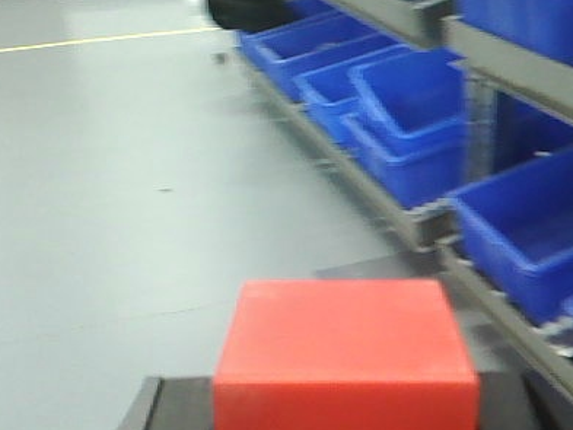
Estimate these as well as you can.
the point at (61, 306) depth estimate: 197.3 centimeters
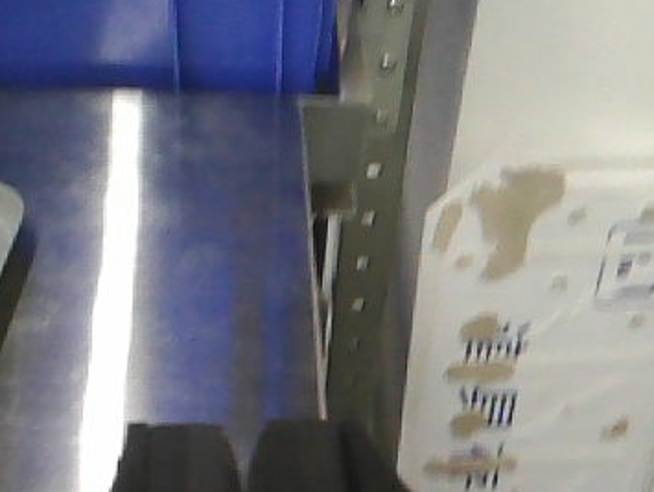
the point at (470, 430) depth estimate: 94.4 centimeters
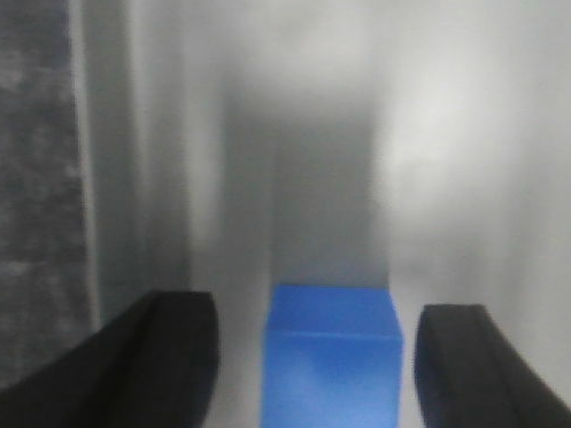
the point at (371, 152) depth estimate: 16.2 centimeters
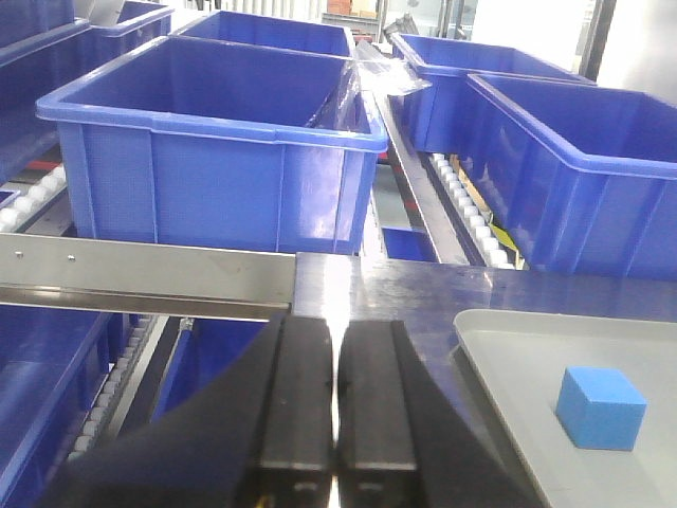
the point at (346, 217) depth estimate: 59.1 centimeters
